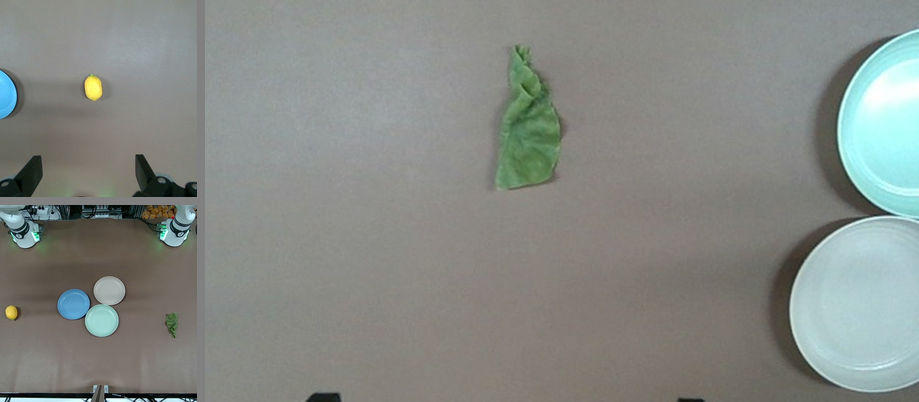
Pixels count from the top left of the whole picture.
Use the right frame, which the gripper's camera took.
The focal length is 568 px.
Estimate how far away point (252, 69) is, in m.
0.605
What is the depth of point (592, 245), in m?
0.628
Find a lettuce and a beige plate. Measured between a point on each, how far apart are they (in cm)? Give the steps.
Lettuce: pixel (529, 138), depth: about 60.3 cm
Beige plate: pixel (880, 303), depth: about 62.5 cm
Gap across the image: about 42.9 cm
Depth gap = 62.5 - 60.3 = 2.2 cm
Total distance = sqrt(gap across the image^2 + depth gap^2) = sqrt(42.9^2 + 2.2^2) = 43.0 cm
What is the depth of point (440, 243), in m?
0.630
